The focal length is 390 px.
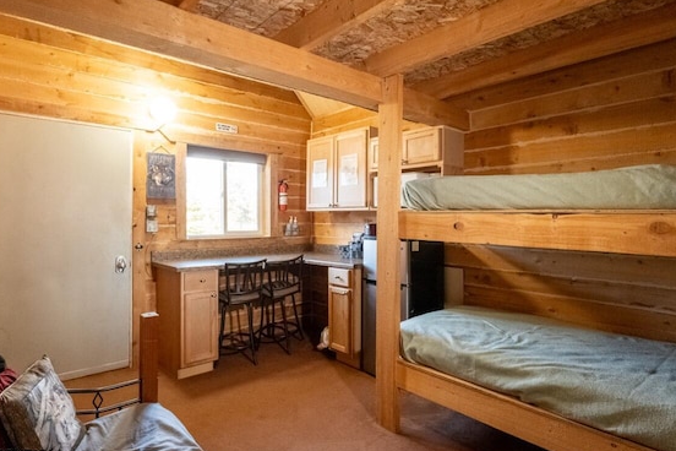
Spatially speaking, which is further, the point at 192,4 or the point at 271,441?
the point at 271,441

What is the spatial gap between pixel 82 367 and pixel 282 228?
236cm

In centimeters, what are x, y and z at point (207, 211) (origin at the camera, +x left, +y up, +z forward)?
(143, 16, 423)

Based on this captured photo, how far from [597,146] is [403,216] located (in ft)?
4.97

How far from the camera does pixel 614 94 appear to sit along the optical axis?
270 cm

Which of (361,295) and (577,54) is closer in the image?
(577,54)

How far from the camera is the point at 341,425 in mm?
2572

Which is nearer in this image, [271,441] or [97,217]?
[271,441]

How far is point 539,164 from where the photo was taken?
3.08 m

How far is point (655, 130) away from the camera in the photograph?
2545mm

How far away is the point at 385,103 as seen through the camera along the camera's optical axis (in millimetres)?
2569

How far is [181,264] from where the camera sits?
3.46 metres

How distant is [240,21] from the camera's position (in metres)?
2.31

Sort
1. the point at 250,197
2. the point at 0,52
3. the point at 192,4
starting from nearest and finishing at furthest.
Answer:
the point at 192,4
the point at 0,52
the point at 250,197

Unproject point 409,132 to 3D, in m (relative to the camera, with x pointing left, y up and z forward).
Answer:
(-0.63, 0.82, 3.46)

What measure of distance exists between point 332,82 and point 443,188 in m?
0.91

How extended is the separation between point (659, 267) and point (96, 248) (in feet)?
13.8

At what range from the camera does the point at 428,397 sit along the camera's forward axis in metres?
2.34

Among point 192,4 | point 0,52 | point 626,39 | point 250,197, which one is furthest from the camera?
point 250,197

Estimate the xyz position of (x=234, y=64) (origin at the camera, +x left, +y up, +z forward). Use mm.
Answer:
(529, 821, 1958)

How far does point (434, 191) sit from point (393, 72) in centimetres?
85

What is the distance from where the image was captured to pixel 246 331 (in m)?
4.29

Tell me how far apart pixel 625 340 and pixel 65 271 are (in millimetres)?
4060
